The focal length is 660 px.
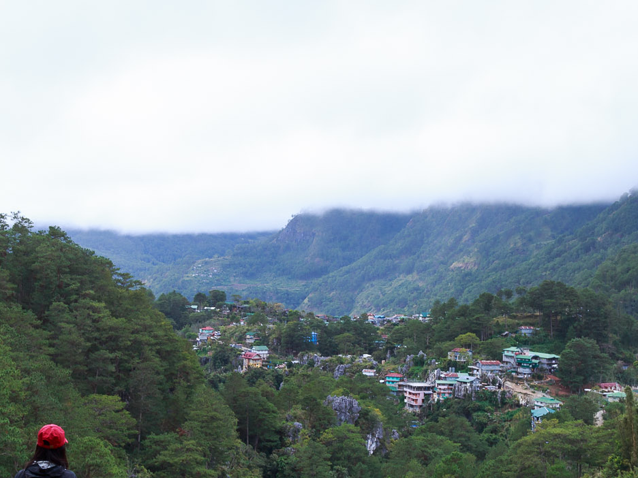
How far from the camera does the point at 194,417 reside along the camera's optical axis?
120 feet

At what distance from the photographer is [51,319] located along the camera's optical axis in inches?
1477

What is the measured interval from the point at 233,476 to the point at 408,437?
18.2 metres

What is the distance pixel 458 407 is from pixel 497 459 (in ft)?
61.1

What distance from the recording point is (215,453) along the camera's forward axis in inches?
1433

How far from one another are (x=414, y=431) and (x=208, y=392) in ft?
65.6

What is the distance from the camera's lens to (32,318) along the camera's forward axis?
35.7 m

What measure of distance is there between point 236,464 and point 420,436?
1752 centimetres

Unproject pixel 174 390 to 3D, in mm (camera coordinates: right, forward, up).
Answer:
(-9071, 40808, -9404)

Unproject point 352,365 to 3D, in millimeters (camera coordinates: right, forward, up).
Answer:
(3501, 74911, -14331)

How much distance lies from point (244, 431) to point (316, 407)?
7.21 m

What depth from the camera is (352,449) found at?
43.7m

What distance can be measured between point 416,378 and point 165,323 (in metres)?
38.1

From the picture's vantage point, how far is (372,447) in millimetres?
51319

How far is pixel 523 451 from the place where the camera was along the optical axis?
40012mm

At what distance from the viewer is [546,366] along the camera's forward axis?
7411cm

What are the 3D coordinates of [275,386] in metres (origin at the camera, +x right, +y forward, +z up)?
(-4.30, 63.22, -14.09)

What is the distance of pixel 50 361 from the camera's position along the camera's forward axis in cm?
3283
